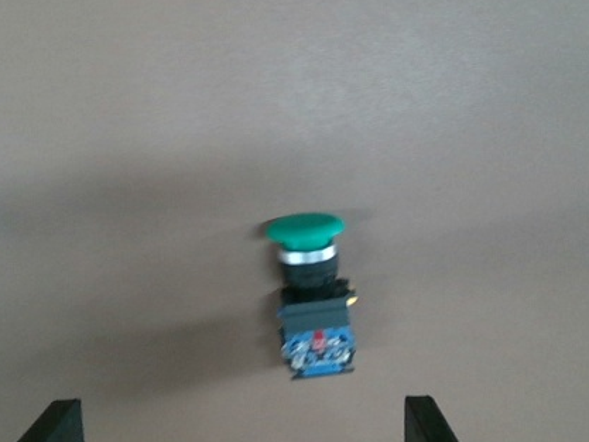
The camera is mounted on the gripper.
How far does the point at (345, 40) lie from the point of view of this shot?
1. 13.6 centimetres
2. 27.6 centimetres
2
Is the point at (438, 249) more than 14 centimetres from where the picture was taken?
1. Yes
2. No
1
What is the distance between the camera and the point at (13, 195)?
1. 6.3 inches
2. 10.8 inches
2
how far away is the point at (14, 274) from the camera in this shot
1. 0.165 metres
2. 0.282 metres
2
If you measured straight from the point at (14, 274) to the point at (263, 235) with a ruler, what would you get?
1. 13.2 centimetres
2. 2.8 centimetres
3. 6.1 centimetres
1
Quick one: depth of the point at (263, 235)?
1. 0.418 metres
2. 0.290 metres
2
